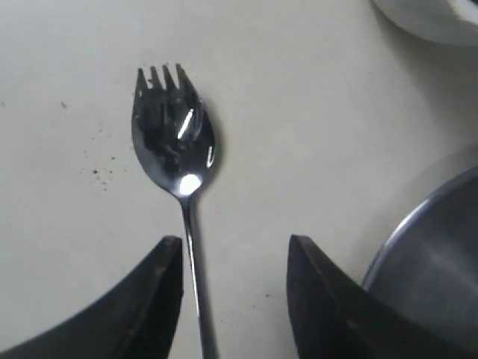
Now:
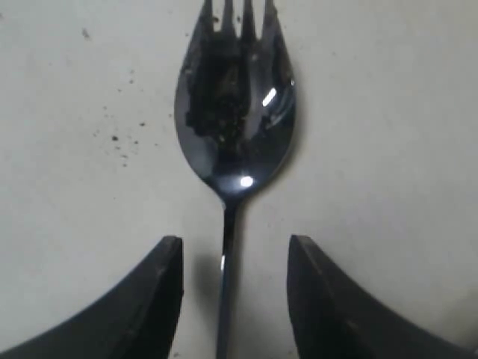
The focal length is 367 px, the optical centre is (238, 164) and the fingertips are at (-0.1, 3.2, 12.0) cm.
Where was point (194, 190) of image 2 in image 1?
[158, 197]
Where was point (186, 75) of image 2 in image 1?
[136, 119]
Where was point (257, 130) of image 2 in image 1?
[191, 146]
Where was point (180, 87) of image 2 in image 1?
[133, 127]
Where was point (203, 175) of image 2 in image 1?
[162, 185]
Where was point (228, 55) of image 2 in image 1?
[162, 101]
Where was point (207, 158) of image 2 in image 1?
[162, 173]
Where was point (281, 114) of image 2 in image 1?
[202, 132]
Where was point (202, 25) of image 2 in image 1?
[140, 86]
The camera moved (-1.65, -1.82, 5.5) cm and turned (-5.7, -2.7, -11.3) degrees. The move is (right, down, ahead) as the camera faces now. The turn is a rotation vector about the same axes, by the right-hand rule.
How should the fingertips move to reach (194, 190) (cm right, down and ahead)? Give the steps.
In image 1: (158, 197)
Lens distortion: small
Without the rotation = (158, 197) rotated by (5.7, 2.7, 11.3) degrees = (175, 146)
Shift in y = 146 - 190 = -44 px
Pixels from centre = 146 - 164 = -18 px
Depth = (focal length × move down - pixels from centre × move ahead) / shift = (367 × (-1.82) - (-18) × 5.5) / (-44) = (-667.94 - (-99)) / (-44) = -568.94 / (-44) = 12.9 cm
Right of the camera = (x - centre x) × depth / focal length = (194 - 238) × 12.9 / 367 = -1.5 cm
Down from the camera = (y - centre y) × depth / focal length = (190 - 164) × 12.9 / 367 = 0.9 cm
Offset = (right, down, depth) - fingertips = (-1.5, 0.9, 12.9) - (-0.1, 3.2, 12.0) = (-1.4, -2.3, 0.9) cm
Between the fingers? no
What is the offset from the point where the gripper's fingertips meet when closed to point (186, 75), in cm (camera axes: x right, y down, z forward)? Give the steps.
In image 1: (136, 119)
Lens distortion: small
Without the rotation = (136, 119) rotated by (5.7, 2.7, 11.3) degrees = (167, 65)
Shift in x = 167 - 186 = -19 px
Pixels from centre = 167 - 238 = -71 px
Depth = (focal length × move right - pixels from centre × move ahead) / shift = (367 × (-1.65) - (-71) × 5.5) / (-19) = (-605.55 - (-390.5)) / (-19) = -215.05 / (-19) = 11.3 cm
Right of the camera = (x - centre x) × depth / focal length = (186 - 238) × 11.3 / 367 = -1.6 cm
Down from the camera = (y - centre y) × depth / focal length = (75 - 164) × 11.3 / 367 = -2.7 cm
Offset = (right, down, depth) - fingertips = (-1.6, -2.7, 11.3) - (-0.1, 3.2, 12.0) = (-1.5, -5.9, -0.7) cm
Between the fingers? no
